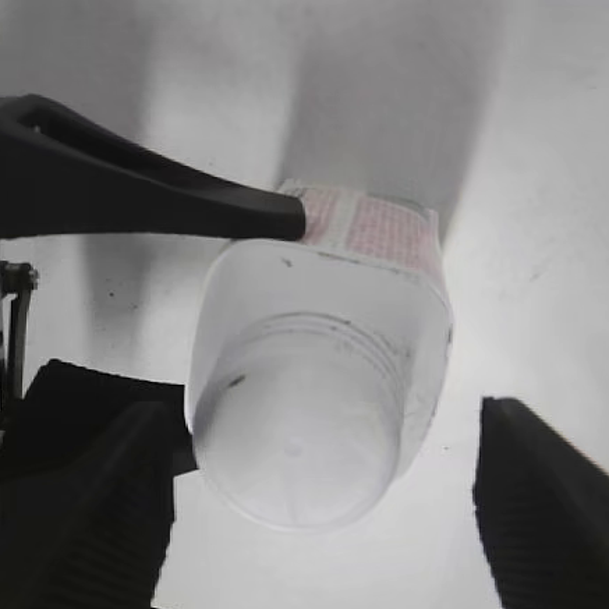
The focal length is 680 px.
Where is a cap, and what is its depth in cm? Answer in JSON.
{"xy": [303, 443], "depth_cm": 12.6}
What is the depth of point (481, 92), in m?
0.216
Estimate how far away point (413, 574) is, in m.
0.294
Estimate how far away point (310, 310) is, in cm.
13.9
